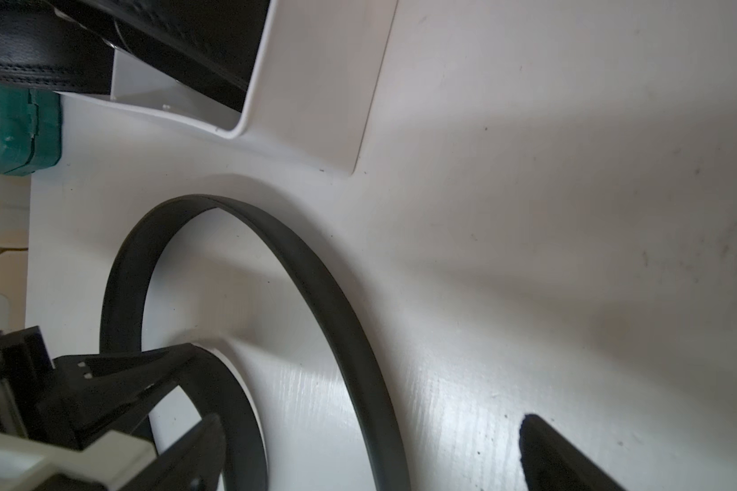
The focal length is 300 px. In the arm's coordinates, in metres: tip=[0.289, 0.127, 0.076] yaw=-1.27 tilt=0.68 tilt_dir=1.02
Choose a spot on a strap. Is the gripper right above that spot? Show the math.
Strap: pixel (140, 251)
Spot straight below the gripper: (431, 370)
Gap right in the picture ≈ -0.269 m
Gap up in the picture ≈ 0.065 m
Picture right, in the arm's axes = (cos(yaw), sin(yaw)) = (cos(-1.27), sin(-1.27)) = (0.296, -0.955)
Picture up, in the arm's axes = (-sin(yaw), cos(yaw)) = (0.955, 0.296)
Move = gap right × picture right + gap up × picture up = -0.269 × (0.296, -0.955) + 0.065 × (0.955, 0.296) = (-0.018, 0.276) m
Goal = tip + move = (0.289, 0.127) + (-0.018, 0.276) = (0.271, 0.403) m
Distance to move = √((-0.018)² + 0.276²) = 0.277 m
Lined up (within 0.02 m)? 0.277 ≥ 0.02, so no
